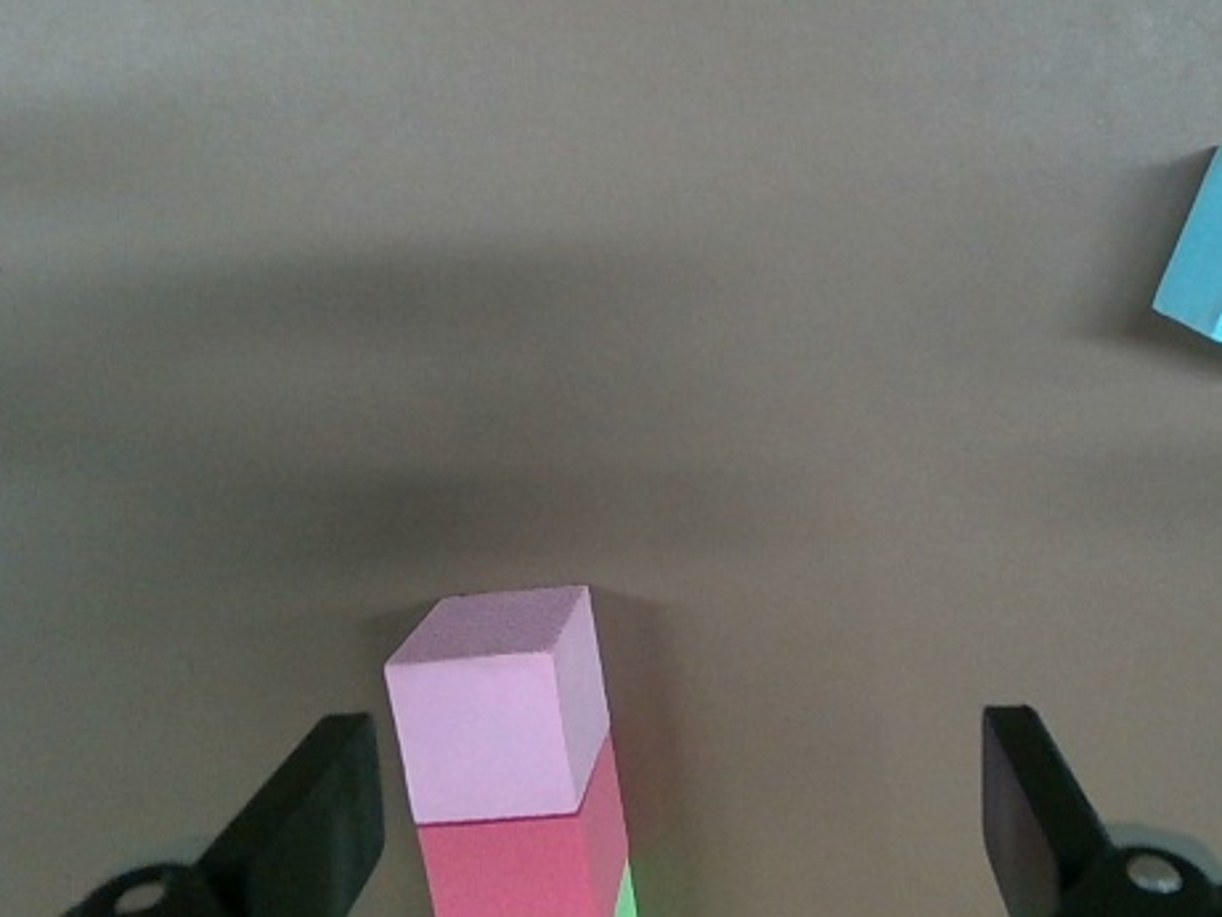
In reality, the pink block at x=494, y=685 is 78 mm wide.
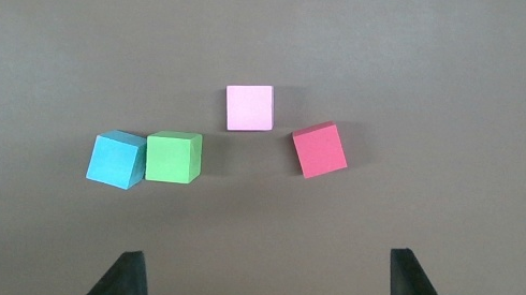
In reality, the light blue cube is 70 mm wide.
